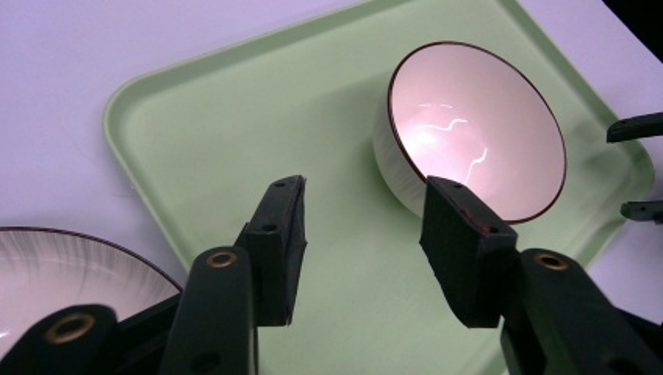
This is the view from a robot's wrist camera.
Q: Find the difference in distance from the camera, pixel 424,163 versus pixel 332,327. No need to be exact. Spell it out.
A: four centimetres
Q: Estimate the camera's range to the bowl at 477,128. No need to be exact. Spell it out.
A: twenty-three centimetres
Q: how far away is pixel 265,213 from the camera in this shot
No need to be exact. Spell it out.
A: eight centimetres
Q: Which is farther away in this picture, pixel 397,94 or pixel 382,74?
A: pixel 382,74
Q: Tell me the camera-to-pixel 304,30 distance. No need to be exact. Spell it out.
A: twenty-five centimetres
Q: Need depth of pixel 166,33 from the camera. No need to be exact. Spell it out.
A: twenty-two centimetres
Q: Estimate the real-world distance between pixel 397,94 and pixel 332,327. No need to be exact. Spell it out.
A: fifteen centimetres
